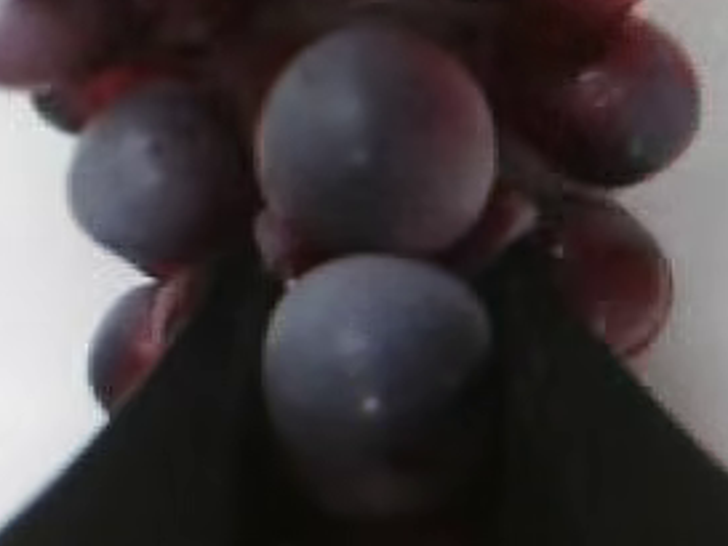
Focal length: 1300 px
Where in the image do you see a grape, and how far from the camera (in centimetres)? (x=377, y=142), 10.3 centimetres
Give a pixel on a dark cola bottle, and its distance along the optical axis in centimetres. Not visible
Please give distance of the surface at (x=625, y=97) from the surface at (x=414, y=523). Around 4.8 centimetres
